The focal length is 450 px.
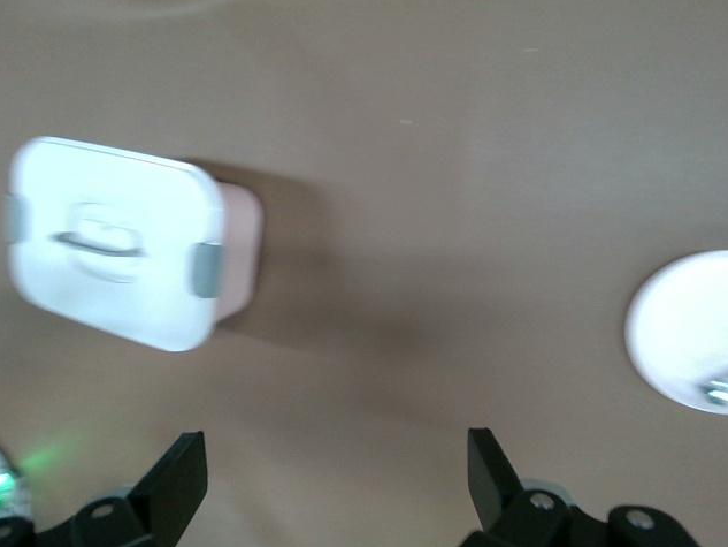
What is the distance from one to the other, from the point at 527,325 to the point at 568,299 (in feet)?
0.194

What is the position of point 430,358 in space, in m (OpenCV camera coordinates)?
(0.092, 0.118, 0.616)

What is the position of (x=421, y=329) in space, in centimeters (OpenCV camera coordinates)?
(7.9, 7.8, 61.5)

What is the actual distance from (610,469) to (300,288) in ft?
1.572

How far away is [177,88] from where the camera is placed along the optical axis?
2.261 ft

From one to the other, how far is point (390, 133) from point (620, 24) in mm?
285

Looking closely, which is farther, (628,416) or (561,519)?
(628,416)

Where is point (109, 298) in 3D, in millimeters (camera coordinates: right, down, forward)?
(-338, 34, 590)

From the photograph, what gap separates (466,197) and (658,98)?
0.234 metres

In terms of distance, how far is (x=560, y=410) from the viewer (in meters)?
0.569

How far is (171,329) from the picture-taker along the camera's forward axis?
0.563m

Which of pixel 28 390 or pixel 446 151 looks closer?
pixel 446 151

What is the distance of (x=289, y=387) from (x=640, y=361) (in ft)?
1.588

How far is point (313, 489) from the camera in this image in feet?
2.331

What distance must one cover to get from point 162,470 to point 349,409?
567mm

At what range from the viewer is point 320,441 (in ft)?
2.275

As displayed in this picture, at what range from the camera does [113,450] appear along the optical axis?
33.44 inches

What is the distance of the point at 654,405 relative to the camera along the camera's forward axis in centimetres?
53.2

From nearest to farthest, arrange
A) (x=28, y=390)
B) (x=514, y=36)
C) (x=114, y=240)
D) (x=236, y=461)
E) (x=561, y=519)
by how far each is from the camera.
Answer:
1. (x=561, y=519)
2. (x=514, y=36)
3. (x=114, y=240)
4. (x=236, y=461)
5. (x=28, y=390)

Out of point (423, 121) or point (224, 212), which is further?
point (423, 121)

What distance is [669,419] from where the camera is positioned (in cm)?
52.9

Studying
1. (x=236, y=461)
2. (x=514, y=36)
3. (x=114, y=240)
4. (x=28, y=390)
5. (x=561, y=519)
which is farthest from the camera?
(x=28, y=390)

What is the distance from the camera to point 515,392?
0.585 meters
